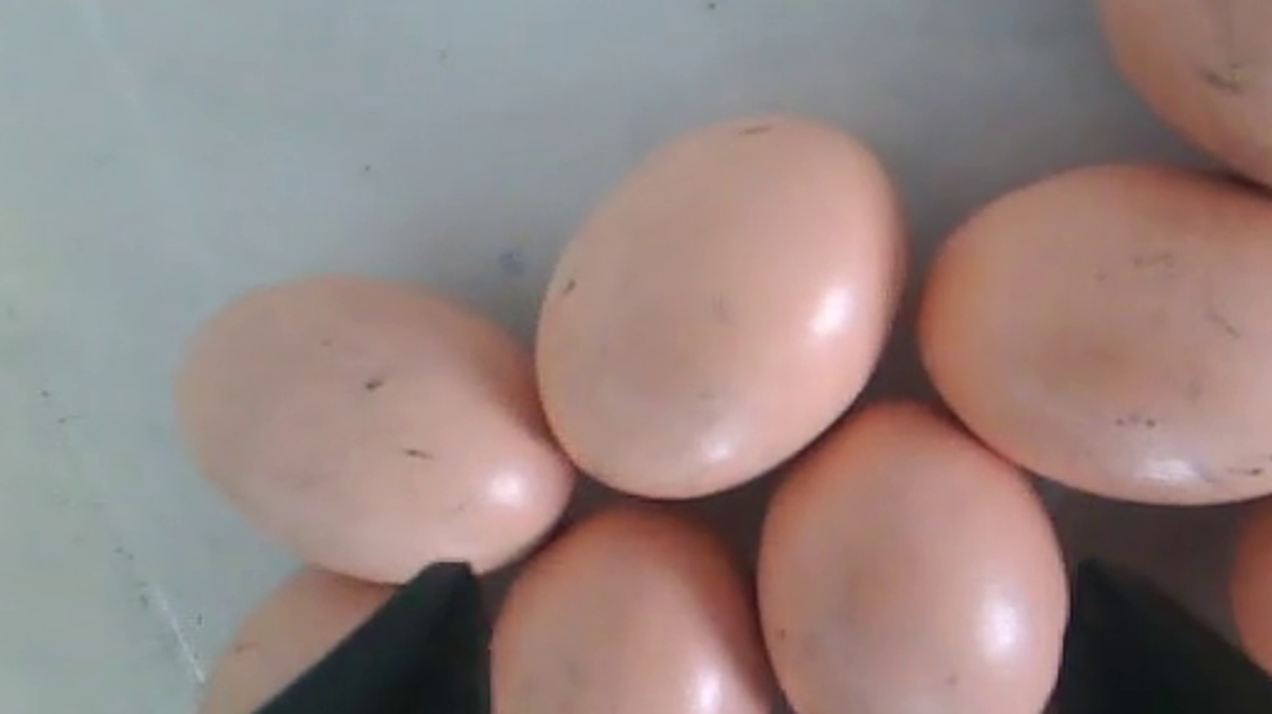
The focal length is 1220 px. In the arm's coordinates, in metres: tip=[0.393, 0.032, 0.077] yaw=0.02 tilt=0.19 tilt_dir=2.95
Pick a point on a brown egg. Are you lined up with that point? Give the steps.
Brown egg: at (1161, 334)
Going straight down, the gripper lands at: (828, 468)
Offset right in the picture ≈ 0.037 m
Offset up in the picture ≈ 0.024 m
Picture right, in the arm's axes = (cos(yaw), sin(yaw)) = (cos(0.02), sin(0.02)) = (1.000, 0.020)
Picture up, in the arm's axes = (-sin(yaw), cos(yaw)) = (-0.020, 1.000)
Move = offset right × picture right + offset up × picture up = 0.037 × (1.000, 0.020) + 0.024 × (-0.020, 1.000) = (0.037, 0.025) m
Target = tip + move = (0.393, 0.032) + (0.037, 0.025) = (0.430, 0.057) m
Length of the move = √(0.037² + 0.025²) = 0.045 m
Lined up (within 0.02 m)? 0.045 ≥ 0.02, so no
